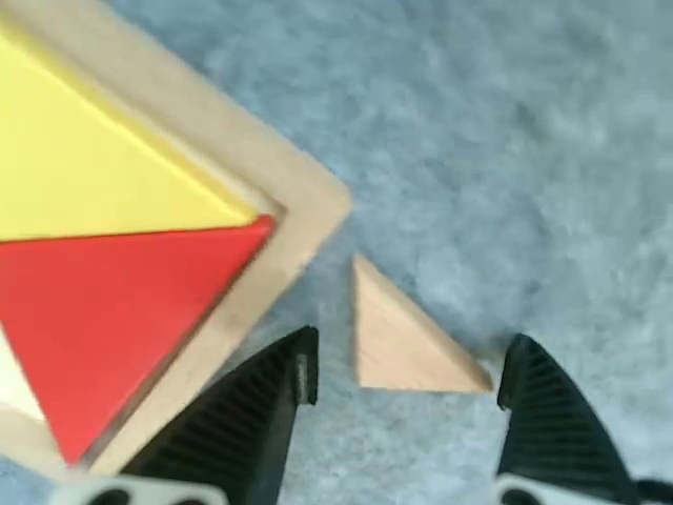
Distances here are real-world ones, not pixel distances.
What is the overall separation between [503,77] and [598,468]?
7.1 centimetres

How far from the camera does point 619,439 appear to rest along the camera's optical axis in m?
0.126

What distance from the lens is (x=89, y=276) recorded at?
0.355 feet

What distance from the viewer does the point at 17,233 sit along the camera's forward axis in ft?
0.345

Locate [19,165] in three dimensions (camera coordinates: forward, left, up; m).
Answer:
(0.098, 0.068, 0.018)

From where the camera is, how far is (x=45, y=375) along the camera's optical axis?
0.402 ft

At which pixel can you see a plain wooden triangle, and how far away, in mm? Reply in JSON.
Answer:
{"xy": [394, 341], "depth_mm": 113}

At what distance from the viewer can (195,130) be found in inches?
3.81

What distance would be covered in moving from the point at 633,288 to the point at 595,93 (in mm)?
45

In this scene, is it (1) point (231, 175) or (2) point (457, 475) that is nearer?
(1) point (231, 175)

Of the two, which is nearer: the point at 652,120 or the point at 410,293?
the point at 652,120

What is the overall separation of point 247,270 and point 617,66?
0.084 meters

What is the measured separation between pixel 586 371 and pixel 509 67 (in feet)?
0.249

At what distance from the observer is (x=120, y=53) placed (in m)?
0.094

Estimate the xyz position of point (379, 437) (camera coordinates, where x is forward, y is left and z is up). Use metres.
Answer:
(0.135, -0.008, -0.052)

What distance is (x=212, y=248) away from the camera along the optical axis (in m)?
0.102

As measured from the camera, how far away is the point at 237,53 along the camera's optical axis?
9.4 cm

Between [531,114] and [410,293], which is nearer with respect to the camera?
[531,114]
